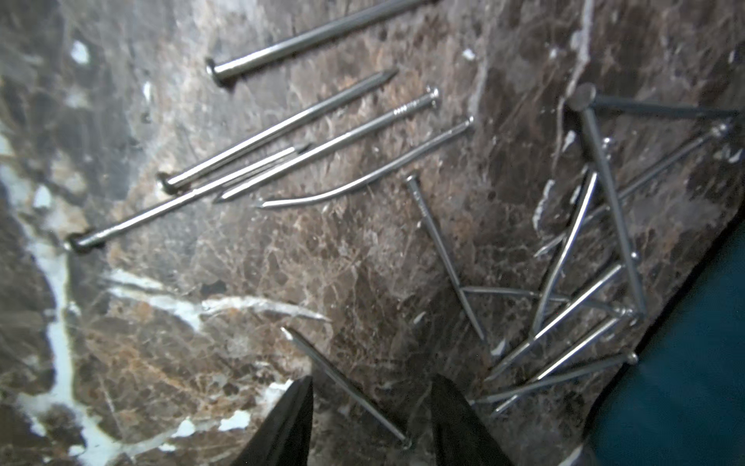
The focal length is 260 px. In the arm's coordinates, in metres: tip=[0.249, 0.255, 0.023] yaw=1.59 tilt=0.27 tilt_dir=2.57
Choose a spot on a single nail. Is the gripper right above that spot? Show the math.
Single nail: pixel (347, 385)
Spot straight below the gripper: (366, 366)
Error right in the image ≈ -0.007 m
Error up in the image ≈ -0.008 m
Image right, in the arm's axes = (cos(yaw), sin(yaw)) = (cos(1.59), sin(1.59)) = (-0.019, 1.000)
Image up, in the arm's axes = (-sin(yaw), cos(yaw)) = (-1.000, -0.019)
Move = error right * image right + error up * image up = -0.007 * (-0.019, 1.000) + (-0.008) * (-1.000, -0.019) = (0.008, -0.007) m
New position = tip + move = (0.249, 0.255) + (0.008, -0.007) = (0.257, 0.248) m
Distance to move = sqrt(0.008^2 + (-0.007)^2) = 0.011 m
Lined up (within 0.02 m)? 0.011 < 0.02, so yes
